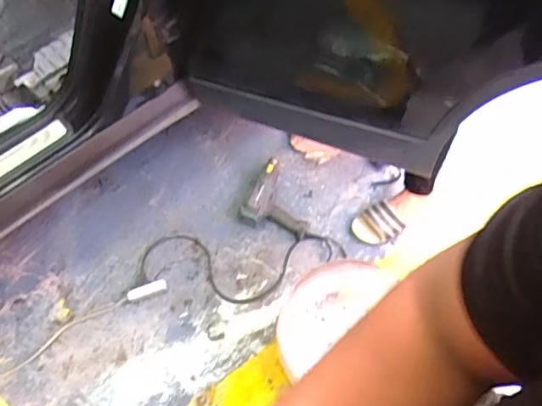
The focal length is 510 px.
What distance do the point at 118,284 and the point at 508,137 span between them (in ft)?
3.717

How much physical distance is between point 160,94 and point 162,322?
61.5cm

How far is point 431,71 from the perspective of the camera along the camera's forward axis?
4.314ft

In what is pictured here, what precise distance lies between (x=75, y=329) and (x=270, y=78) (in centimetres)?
86.3

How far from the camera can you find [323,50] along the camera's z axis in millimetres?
1623

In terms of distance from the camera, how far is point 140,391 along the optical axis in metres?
1.334

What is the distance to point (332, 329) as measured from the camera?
1.288 metres

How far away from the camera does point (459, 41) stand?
1.272m

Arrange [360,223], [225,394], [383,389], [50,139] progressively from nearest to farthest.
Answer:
[383,389] → [50,139] → [225,394] → [360,223]

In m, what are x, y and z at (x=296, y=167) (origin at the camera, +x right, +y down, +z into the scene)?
(0.079, -0.111, 1.618)

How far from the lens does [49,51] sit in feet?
4.396

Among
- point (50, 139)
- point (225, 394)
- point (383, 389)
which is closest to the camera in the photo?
point (383, 389)

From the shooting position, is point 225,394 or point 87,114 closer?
point 87,114

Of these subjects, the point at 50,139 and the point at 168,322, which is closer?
the point at 50,139

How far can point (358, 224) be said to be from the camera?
1.509 metres

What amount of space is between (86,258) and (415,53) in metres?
1.098

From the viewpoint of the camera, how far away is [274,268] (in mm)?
1479

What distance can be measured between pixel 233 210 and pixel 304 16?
59.8 centimetres

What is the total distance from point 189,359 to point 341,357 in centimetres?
108.6

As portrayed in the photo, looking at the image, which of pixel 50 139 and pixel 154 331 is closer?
pixel 50 139

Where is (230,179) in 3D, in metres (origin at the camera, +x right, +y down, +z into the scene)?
(-0.127, -0.074, 1.617)

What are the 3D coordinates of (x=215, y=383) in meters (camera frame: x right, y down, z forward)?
(-0.146, 0.474, 1.345)

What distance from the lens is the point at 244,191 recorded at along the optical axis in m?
1.610
